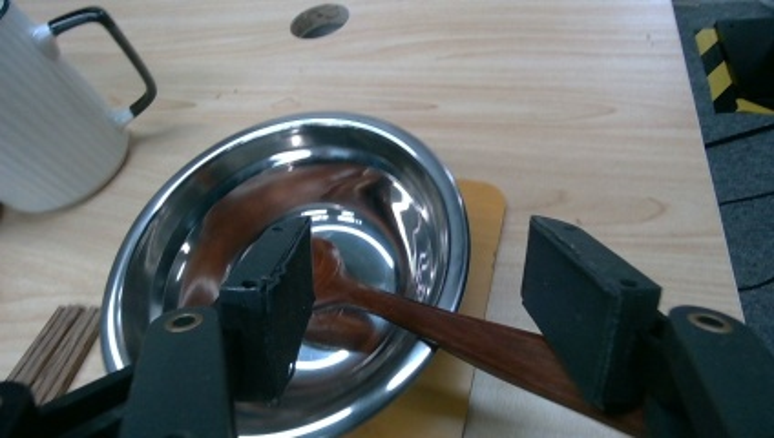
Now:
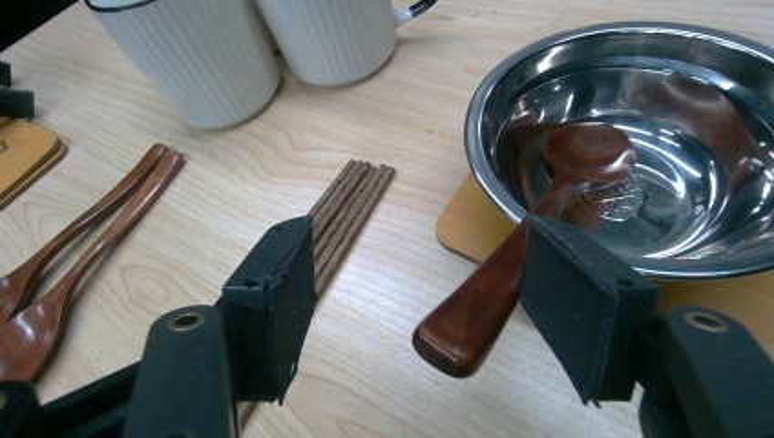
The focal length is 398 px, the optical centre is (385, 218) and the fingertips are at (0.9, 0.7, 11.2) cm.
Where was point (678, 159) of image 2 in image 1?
[365, 233]
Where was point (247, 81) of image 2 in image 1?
out of view
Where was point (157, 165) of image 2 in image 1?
out of view
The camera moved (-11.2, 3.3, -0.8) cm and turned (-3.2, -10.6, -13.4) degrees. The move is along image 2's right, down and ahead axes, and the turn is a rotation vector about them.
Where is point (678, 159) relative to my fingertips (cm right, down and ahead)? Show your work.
Match in image 1: (365, 233)
Lens distortion: small
With the camera's turn undone = (365, 233) rotated by (3.2, 10.6, 13.4) degrees = (438, 214)
Parallax in x = 438 - 678 = -240 px
Pixels from centre = 438 - 385 = 53 px
Depth = (focal length × move right - pixels from centre × move ahead) / parallax = (398 × (-11.2) - 53 × (-0.8)) / (-240) = (-4457.6 - (-42.4)) / (-240) = -4415.2 / (-240) = 18.4 cm
Right of the camera ≈ 13.7 cm
Down from the camera ≈ -2.8 cm
Offset = (right, down, depth) - fingertips = (13.7, -2.8, 18.4) - (0.9, 0.7, 11.2) = (12.8, -3.5, 7.2) cm
If I closed now, would that point be between the fingertips? no
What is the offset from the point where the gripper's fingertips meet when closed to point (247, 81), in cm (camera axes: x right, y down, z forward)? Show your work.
Match in image 1: out of view, so can't triangulate
Depth by eye ≈ 26.8 cm
Right of the camera = (x - centre x) × depth / focal length = (247 - 385) × 26.8 / 398 = -9.3 cm
Down from the camera = (y - centre y) × depth / focal length = (81 - 218) × 26.8 / 398 = -9.2 cm
Offset = (right, down, depth) - fingertips = (-9.3, -9.2, 26.8) - (0.9, 0.7, 11.2) = (-10.2, -9.9, 15.6) cm
If I closed now, would that point be between the fingertips? no
